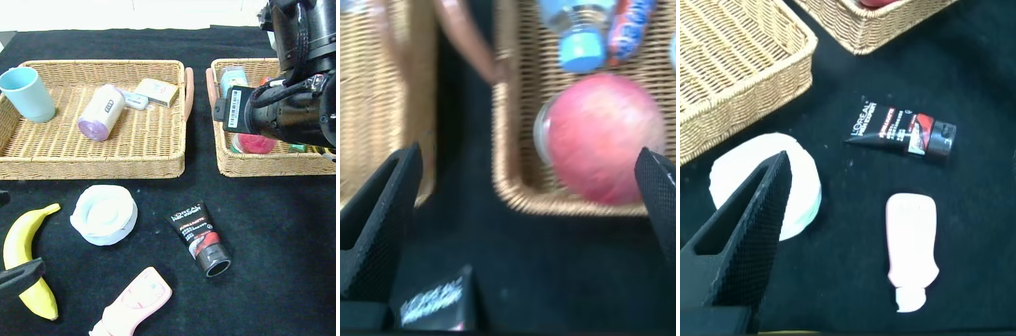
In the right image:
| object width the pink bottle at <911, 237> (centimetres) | 4.7 |
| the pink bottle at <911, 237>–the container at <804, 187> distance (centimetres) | 11.7 |
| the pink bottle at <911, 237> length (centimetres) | 11.4 |
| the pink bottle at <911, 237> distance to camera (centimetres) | 30.3 |
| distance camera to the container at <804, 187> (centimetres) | 29.1 |
